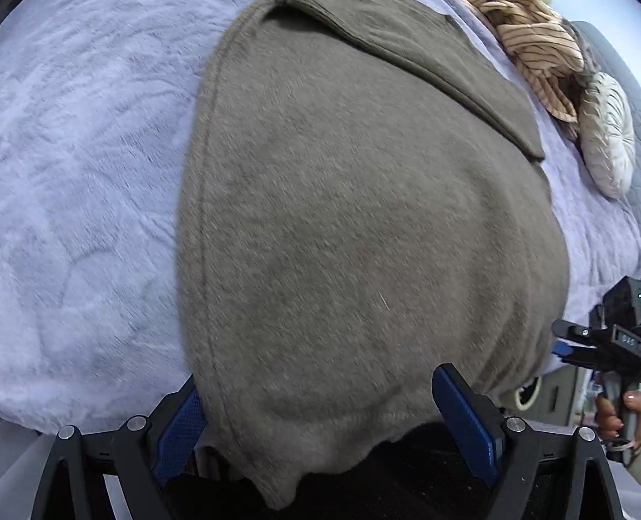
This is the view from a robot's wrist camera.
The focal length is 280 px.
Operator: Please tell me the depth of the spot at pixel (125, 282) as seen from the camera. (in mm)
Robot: 86 millimeters.
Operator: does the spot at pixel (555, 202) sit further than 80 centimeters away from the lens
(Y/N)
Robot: N.
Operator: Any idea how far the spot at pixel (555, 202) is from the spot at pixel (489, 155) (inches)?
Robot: 9.1 inches.
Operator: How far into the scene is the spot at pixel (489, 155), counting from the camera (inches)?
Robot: 8.4 inches.
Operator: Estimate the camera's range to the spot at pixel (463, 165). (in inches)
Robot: 7.1 inches.
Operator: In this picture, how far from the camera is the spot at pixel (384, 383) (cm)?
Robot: 12.2 centimeters.
